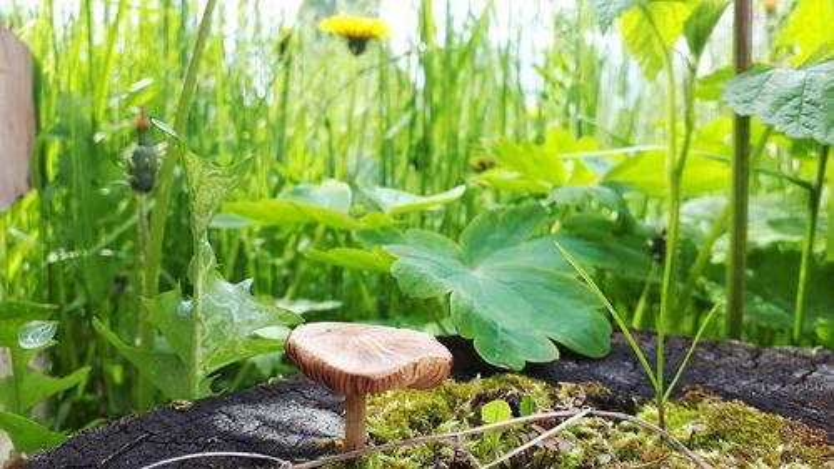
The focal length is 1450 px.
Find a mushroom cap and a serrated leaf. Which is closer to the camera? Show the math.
Mushroom cap: pixel (367, 358), depth: about 32.9 cm
Serrated leaf: pixel (504, 287), depth: about 43.8 cm
Comparison: 32.9 < 43.8
Closer: mushroom cap
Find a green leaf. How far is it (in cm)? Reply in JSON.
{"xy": [207, 307], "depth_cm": 40.2}
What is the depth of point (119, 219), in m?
0.588
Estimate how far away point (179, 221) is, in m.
0.590
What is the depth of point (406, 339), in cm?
34.0
